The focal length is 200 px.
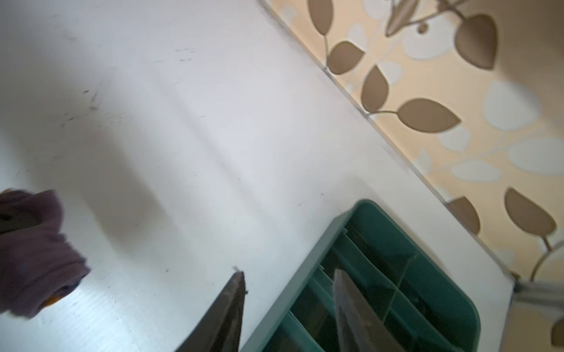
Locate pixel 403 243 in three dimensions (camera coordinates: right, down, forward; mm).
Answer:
(176, 103, 303)

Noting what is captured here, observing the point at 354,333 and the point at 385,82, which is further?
the point at 385,82

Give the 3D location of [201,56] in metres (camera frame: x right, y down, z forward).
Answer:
(-0.179, -0.221, 0.406)

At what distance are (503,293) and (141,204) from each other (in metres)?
0.70

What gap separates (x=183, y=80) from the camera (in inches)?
14.73

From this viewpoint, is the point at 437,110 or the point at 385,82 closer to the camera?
the point at 437,110

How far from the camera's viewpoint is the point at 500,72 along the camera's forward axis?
0.31 meters

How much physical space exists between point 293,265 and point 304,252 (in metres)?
0.03

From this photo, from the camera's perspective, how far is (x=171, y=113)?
1.132 ft

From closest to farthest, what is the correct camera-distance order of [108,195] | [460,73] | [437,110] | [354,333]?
1. [354,333]
2. [108,195]
3. [460,73]
4. [437,110]

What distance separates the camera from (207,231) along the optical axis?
0.971ft

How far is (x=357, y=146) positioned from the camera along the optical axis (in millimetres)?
440

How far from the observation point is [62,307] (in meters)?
0.23

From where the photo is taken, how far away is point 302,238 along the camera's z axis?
0.33 meters

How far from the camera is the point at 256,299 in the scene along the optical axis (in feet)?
0.93

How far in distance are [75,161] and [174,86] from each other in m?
0.18

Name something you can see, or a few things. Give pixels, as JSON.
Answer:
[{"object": "green tray", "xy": [320, 241]}]

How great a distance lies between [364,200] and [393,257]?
0.12 metres
